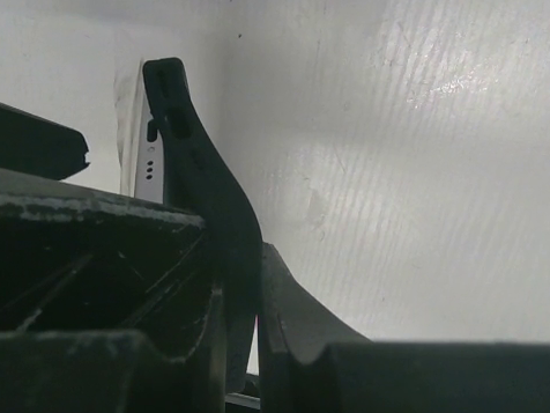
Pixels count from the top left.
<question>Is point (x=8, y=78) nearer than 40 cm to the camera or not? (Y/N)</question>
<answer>Y</answer>
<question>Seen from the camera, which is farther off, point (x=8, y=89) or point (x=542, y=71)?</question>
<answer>point (x=8, y=89)</answer>
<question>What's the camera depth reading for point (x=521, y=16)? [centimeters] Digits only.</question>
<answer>19.1</answer>
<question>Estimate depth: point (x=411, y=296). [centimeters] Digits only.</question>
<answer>24.8</answer>
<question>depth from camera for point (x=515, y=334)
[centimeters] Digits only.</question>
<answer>24.8</answer>
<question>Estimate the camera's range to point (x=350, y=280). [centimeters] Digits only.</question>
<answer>24.9</answer>
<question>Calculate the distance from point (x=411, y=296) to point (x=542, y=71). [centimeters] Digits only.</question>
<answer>12.5</answer>
